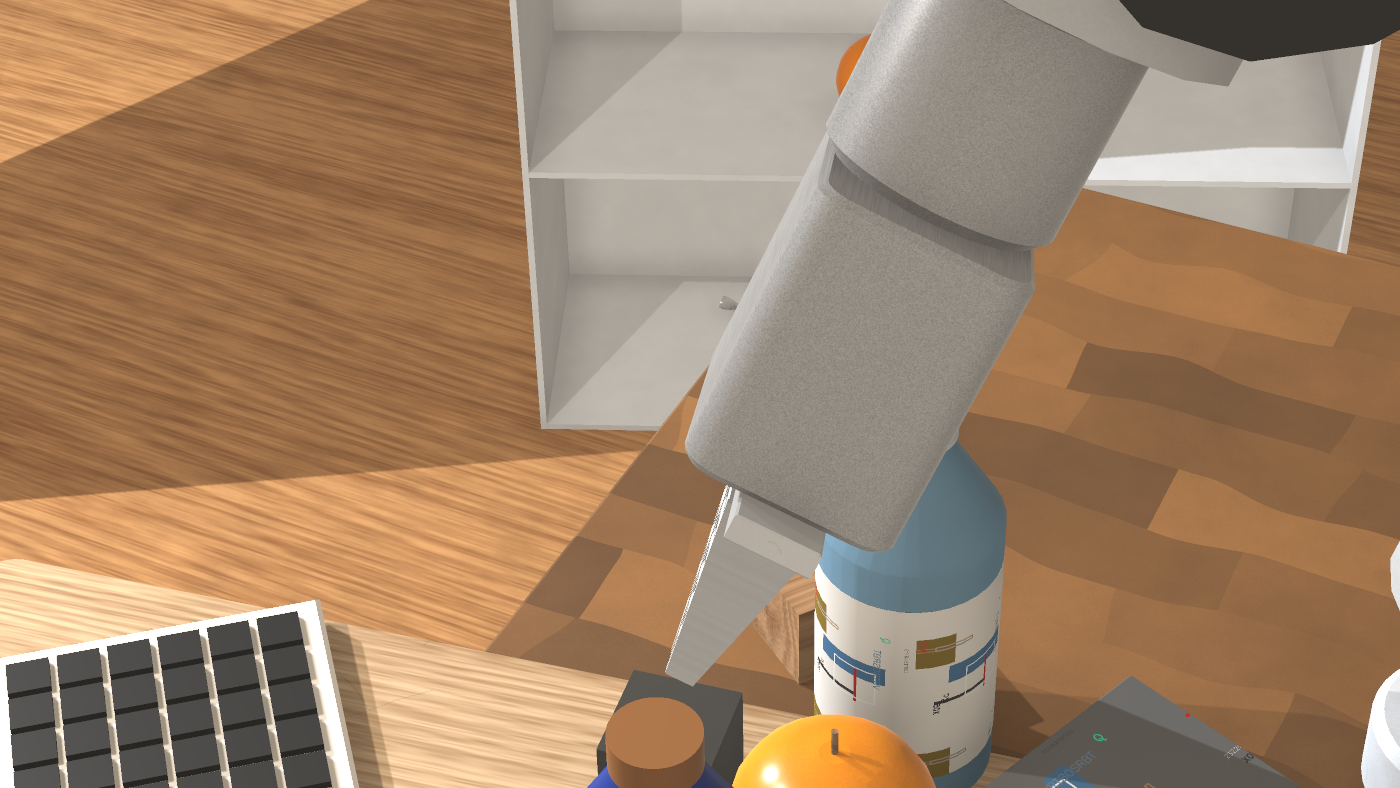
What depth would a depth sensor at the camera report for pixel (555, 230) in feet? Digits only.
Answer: 8.1
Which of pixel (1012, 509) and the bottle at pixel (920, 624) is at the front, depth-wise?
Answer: bottle at pixel (920, 624)
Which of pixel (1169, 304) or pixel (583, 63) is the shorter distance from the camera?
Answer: pixel (1169, 304)
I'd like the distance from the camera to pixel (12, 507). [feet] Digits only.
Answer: 7.7
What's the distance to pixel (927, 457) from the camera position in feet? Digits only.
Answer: 1.7
